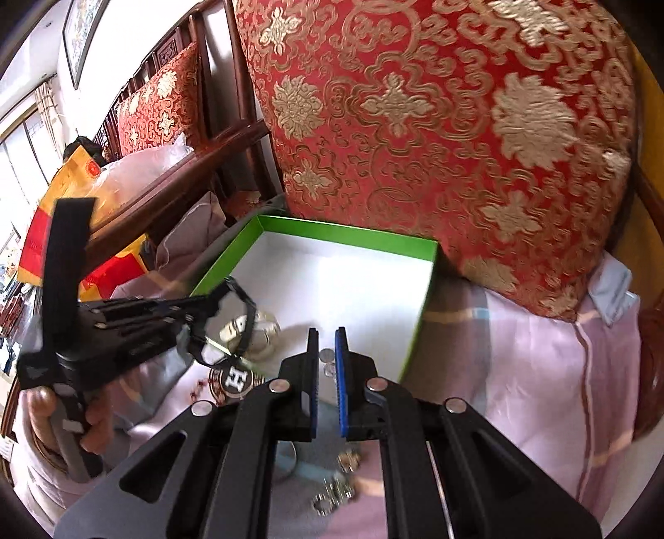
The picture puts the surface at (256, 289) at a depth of 383mm.
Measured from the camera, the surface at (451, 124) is 163mm away.
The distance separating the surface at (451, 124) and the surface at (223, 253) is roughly 323mm.
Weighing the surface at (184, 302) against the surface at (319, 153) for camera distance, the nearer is the surface at (184, 302).
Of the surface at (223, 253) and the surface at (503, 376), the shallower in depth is the surface at (503, 376).
